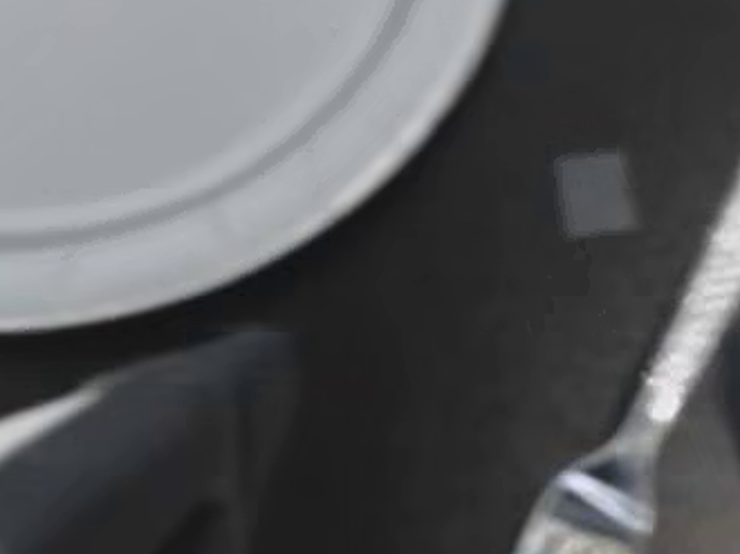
quick q: the surface at (568, 234) under 0.2 m from the cam?
A. Yes B. No
B
Please tell me the depth of the surface at (613, 19) as seen from the camera.
A. 0.376 m B. 0.751 m
A
how far away is the surface at (5, 108) from the camera in this shot
A. 0.107 m B. 0.683 m C. 0.368 m D. 0.198 m
C
Say the depth of the surface at (537, 335).
A. 0.356 m B. 0.167 m
A
